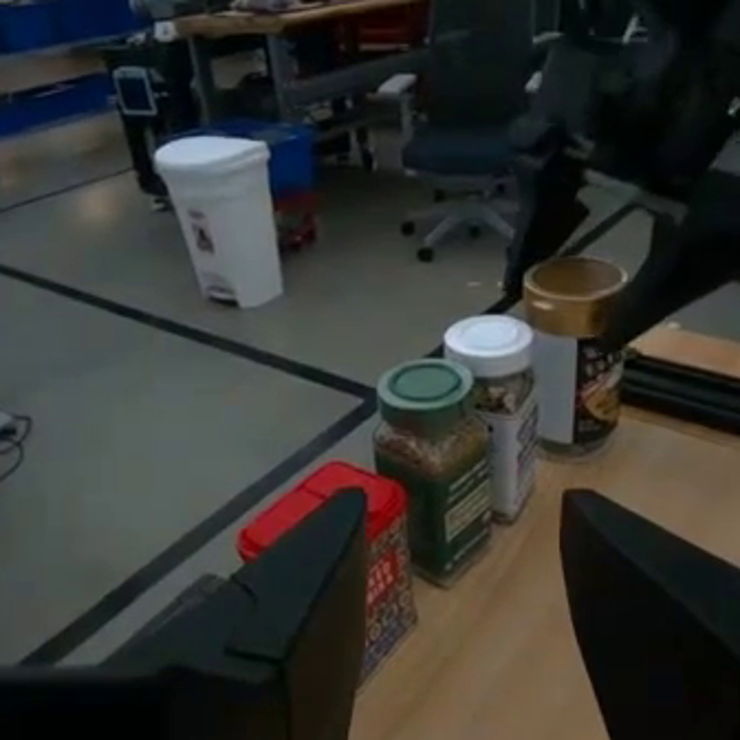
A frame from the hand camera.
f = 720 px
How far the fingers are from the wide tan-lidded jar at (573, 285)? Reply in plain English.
About 308mm straight-line.

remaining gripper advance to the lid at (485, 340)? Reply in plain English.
I'd say 244mm.

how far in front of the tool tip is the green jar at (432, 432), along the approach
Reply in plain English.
About 193mm, forward only.

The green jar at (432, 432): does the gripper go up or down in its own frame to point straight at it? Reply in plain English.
Move the gripper down.

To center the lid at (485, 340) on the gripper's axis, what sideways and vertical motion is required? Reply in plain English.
The gripper should go 28mm right and 35mm down.

